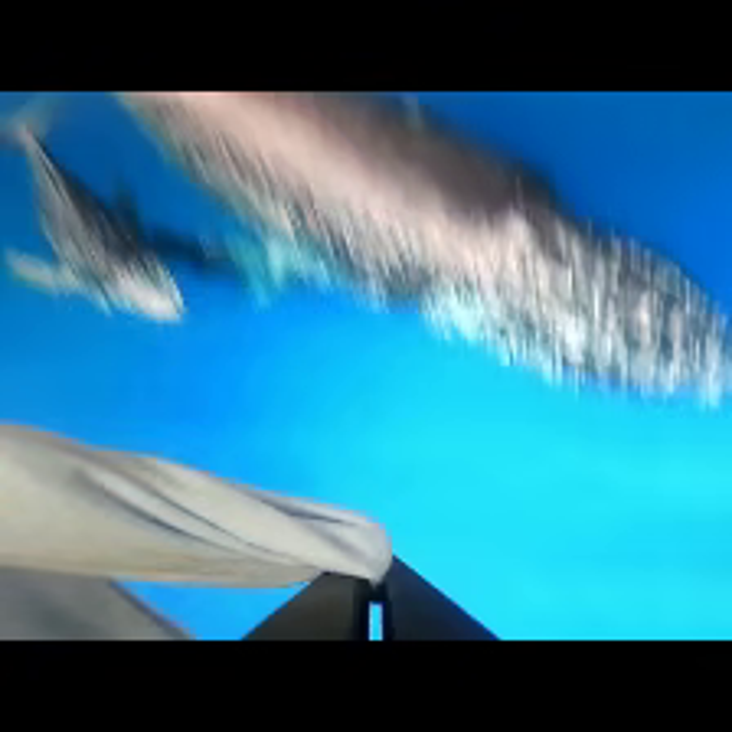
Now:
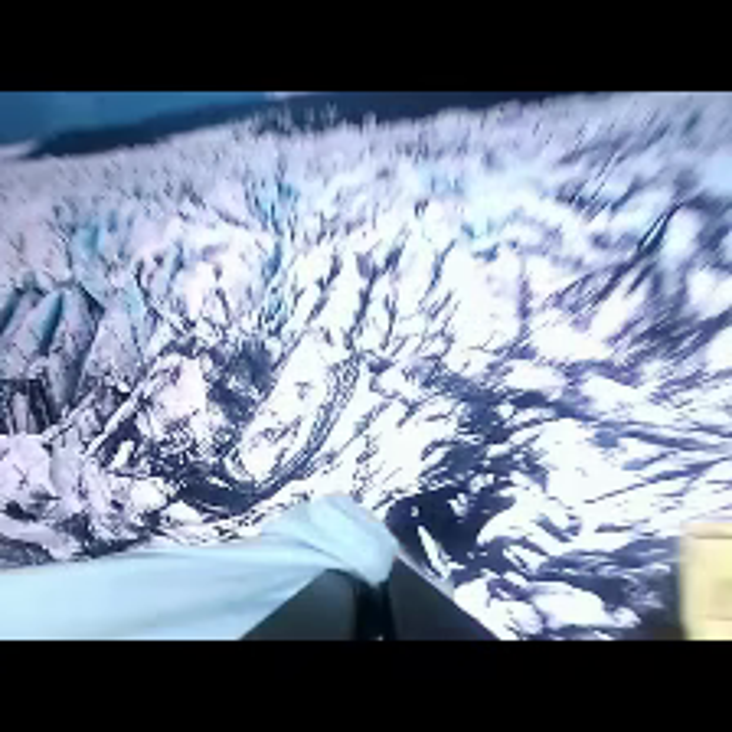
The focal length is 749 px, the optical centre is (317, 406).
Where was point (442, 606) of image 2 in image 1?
on the gripper
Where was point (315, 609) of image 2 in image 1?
on the gripper
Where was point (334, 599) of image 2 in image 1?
on the gripper
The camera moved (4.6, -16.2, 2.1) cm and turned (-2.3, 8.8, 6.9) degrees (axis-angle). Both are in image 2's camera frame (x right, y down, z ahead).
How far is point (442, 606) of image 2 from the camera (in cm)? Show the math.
In image 1: it moves with the camera, so can't triangulate
Depth ≈ 13.1 cm
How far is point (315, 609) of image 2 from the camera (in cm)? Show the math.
In image 1: it moves with the camera, so can't triangulate
Depth ≈ 12.7 cm
